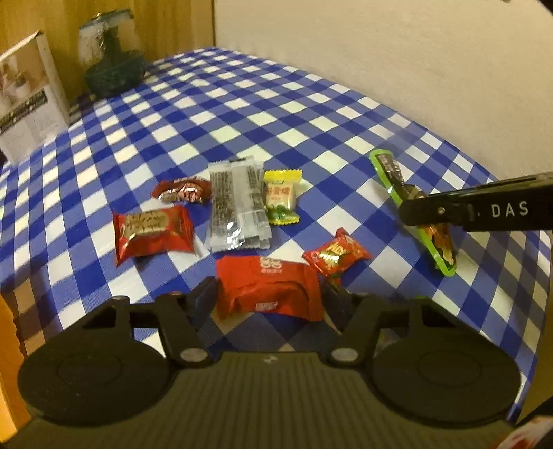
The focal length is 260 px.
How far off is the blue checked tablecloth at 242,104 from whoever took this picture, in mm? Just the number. 334
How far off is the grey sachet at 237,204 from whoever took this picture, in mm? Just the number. 188
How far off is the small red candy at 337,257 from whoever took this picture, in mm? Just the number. 168
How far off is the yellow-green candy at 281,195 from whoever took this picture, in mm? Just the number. 203
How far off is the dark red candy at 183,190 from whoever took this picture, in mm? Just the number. 209
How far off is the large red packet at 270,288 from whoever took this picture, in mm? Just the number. 144
